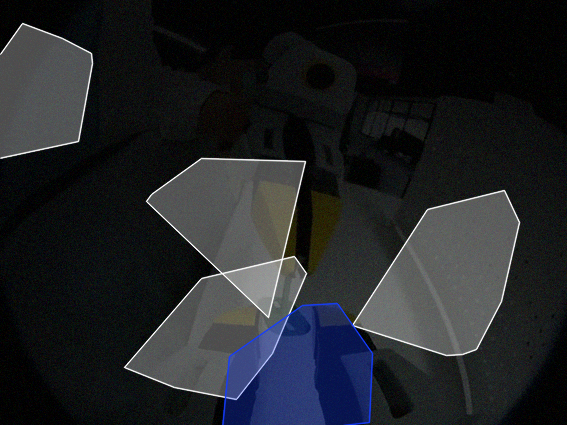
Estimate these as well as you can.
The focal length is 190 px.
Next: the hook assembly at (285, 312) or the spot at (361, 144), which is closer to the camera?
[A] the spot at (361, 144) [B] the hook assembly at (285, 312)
[B]
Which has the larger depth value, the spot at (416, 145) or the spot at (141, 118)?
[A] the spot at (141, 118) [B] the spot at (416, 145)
[B]
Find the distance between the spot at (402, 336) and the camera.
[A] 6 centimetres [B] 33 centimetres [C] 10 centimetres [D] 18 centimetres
[D]
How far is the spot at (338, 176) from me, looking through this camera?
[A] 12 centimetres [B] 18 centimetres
[A]
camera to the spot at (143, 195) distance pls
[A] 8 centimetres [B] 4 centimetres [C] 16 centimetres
[C]
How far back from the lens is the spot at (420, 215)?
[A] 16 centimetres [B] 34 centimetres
[B]
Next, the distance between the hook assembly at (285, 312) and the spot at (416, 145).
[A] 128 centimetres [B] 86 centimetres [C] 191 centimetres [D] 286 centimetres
[D]
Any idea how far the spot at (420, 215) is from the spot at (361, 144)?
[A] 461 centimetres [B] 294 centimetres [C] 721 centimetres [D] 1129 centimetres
[A]
